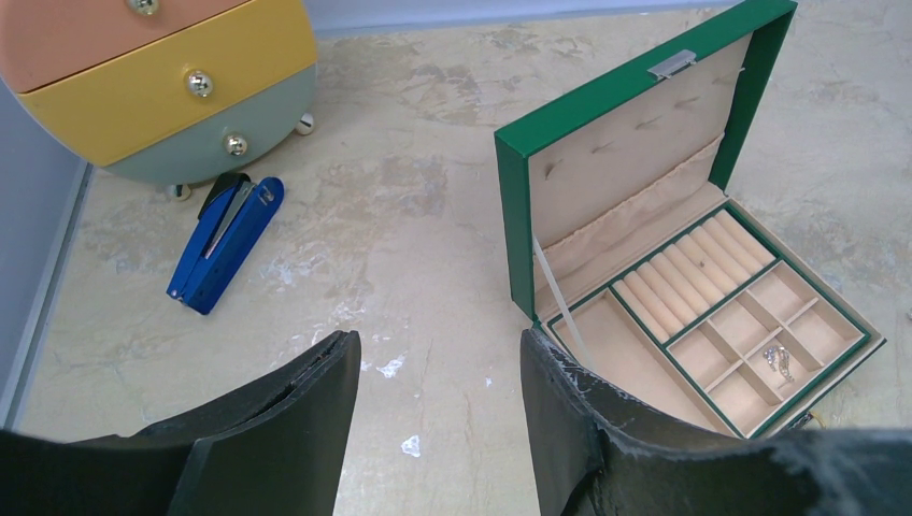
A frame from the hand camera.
the green jewelry box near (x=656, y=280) side relative to gripper (left/right) = right
forward fingertip travel left to the green jewelry box = 17.3 centimetres
